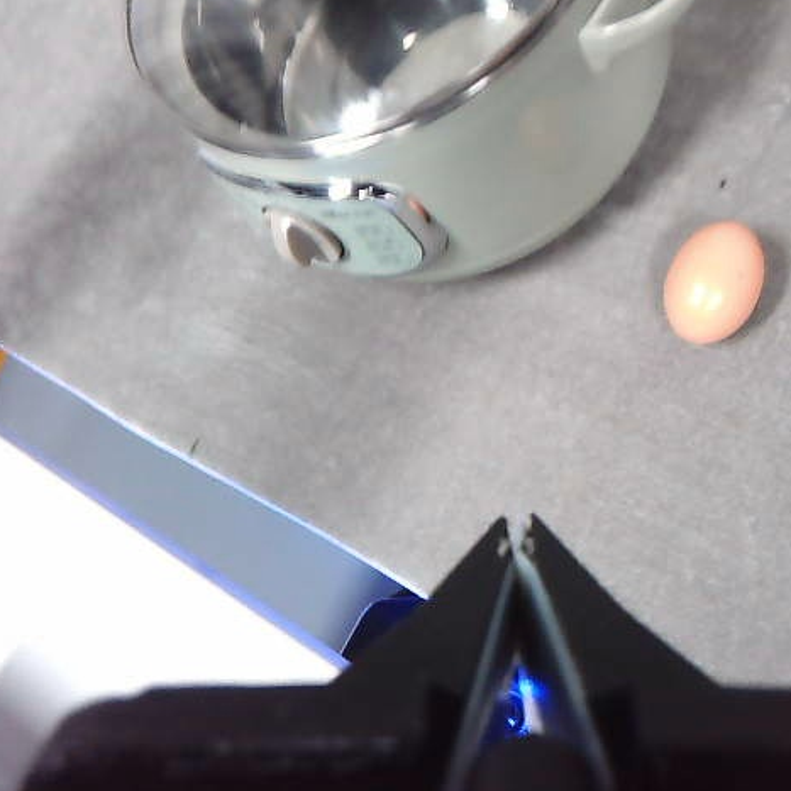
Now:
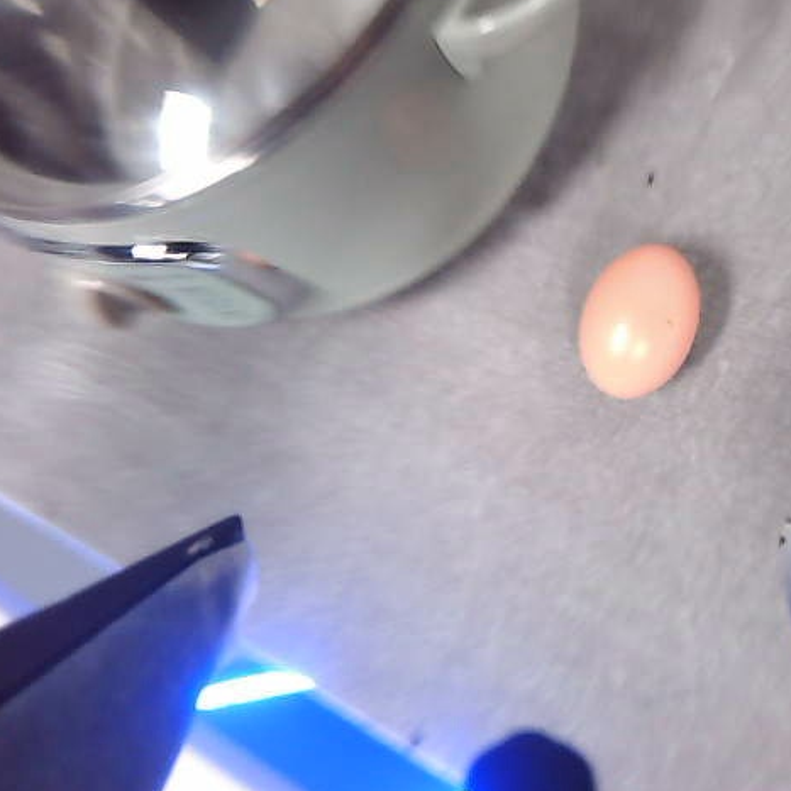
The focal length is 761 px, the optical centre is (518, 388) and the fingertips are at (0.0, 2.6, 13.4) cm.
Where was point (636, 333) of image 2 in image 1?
[711, 286]
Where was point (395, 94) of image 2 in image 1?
[542, 79]
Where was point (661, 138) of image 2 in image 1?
[731, 153]
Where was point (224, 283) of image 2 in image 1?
[393, 223]
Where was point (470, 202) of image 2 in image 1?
[583, 182]
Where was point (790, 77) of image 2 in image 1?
out of view
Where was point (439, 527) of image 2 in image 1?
[535, 457]
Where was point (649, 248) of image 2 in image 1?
[724, 224]
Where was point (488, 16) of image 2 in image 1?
[616, 24]
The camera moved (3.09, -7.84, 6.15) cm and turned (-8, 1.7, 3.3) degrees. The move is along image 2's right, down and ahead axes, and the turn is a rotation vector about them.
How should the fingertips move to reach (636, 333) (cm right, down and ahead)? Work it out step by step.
Same point in image 1: (711, 286)
Lens distortion: small
Corrected for the turn = (711, 286) rotated by (8, -1.7, -3.3) degrees = (683, 166)
Parallax in y = 166 - 333 = -167 px
Pixels from centre = 166 - 388 = -222 px
Depth = (focal length × move down - pixels from centre × move ahead) / parallax = (761 × (-7.84) - (-222) × 6.15) / (-167) = (-5966.24 - (-1365.3)) / (-167) = -4600.94 / (-167) = 27.6 cm
Right of the camera = (x - centre x) × depth / focal length = (636 - 518) × 27.6 / 761 = 4.3 cm
Down from the camera = (y - centre y) × depth / focal length = (333 - 388) × 27.6 / 761 = -2.0 cm
From the fingertips = (right, down, depth) - fingertips = (4.3, -2.0, 27.6) - (0.0, 2.6, 13.4) = (4.3, -4.6, 14.2) cm
Between the fingers? no
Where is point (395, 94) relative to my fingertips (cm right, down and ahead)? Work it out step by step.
Same point in image 1: (542, 79)
Lens distortion: small
Corrected for the turn = (542, 79) rotated by (8, -1.7, -3.3) degrees = (498, -53)
Parallax in y = -53 - 94 = -147 px
Pixels from centre = -53 - 388 = -441 px
Depth = (focal length × move down - pixels from centre × move ahead) / parallax = (761 × (-7.84) - (-441) × 6.15) / (-147) = (-5966.24 - (-2712.15)) / (-147) = -3254.09 / (-147) = 22.1 cm
Right of the camera = (x - centre x) × depth / focal length = (395 - 518) × 22.1 / 761 = -3.6 cm
Down from the camera = (y - centre y) × depth / focal length = (94 - 388) × 22.1 / 761 = -8.5 cm
From the fingertips = (right, down, depth) - fingertips = (-3.6, -8.5, 22.1) - (0.0, 2.6, 13.4) = (-3.6, -11.1, 8.7) cm
Between the fingers? no
